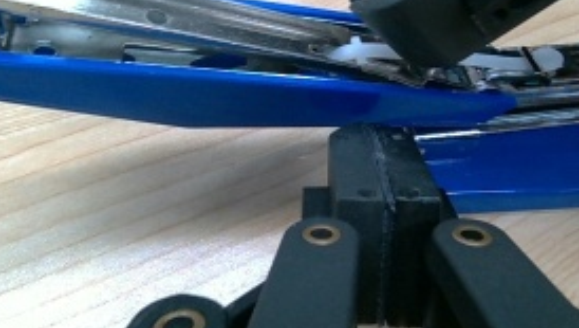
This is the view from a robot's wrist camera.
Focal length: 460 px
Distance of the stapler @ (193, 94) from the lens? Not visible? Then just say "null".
8.9 cm
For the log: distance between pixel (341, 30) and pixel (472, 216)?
6.2 cm
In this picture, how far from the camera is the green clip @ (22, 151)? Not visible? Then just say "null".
null
